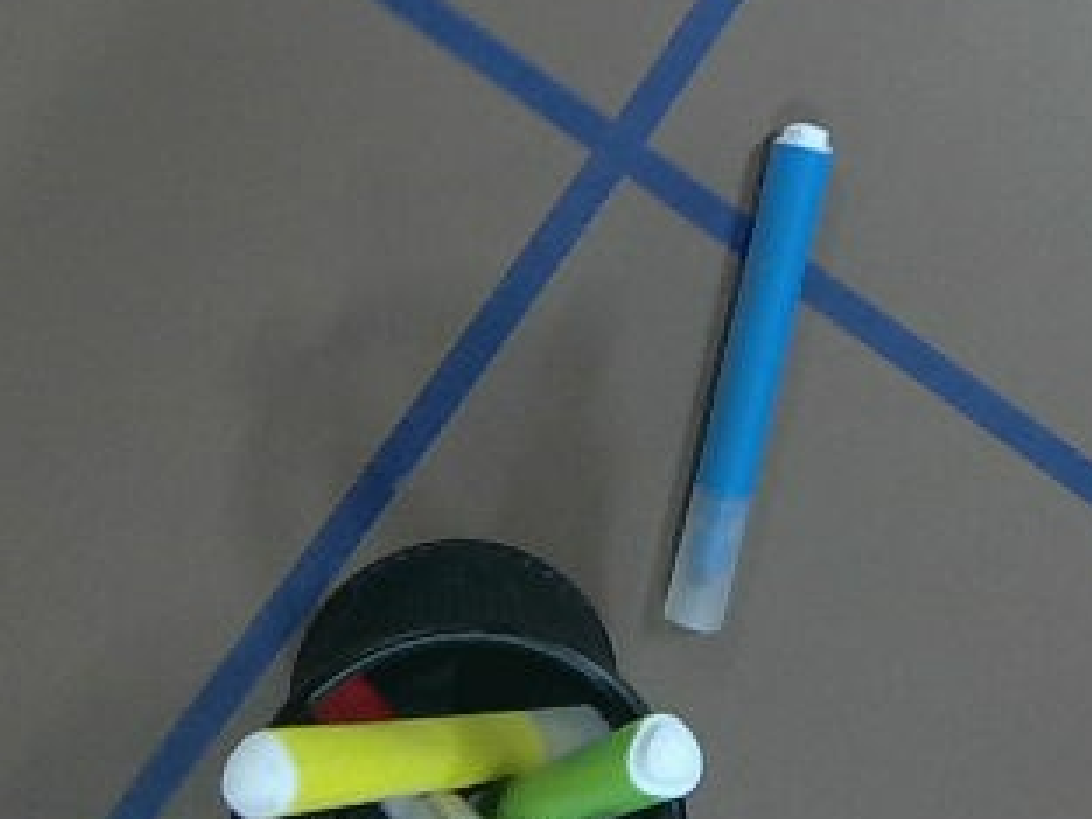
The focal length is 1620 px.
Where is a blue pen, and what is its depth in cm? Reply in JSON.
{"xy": [789, 201], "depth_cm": 41.8}
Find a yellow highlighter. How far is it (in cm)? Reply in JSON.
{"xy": [299, 768], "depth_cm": 30.0}
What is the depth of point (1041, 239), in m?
0.441
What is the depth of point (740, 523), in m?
0.418
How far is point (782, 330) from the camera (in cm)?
41.9
